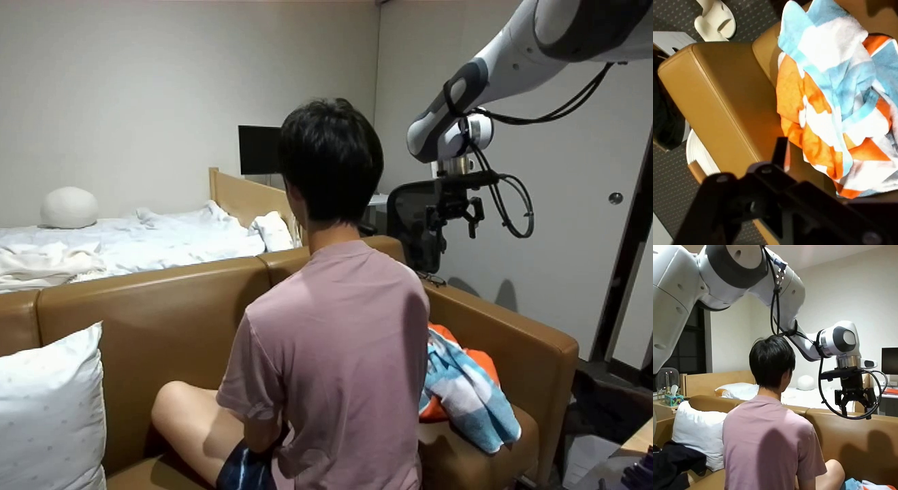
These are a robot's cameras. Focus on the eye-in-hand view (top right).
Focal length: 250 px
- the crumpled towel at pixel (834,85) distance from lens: 21.3 inches
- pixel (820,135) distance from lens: 22.0 inches
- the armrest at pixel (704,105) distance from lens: 20.5 inches
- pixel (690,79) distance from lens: 20.2 inches
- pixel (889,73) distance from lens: 22.2 inches
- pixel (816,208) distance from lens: 3.2 inches
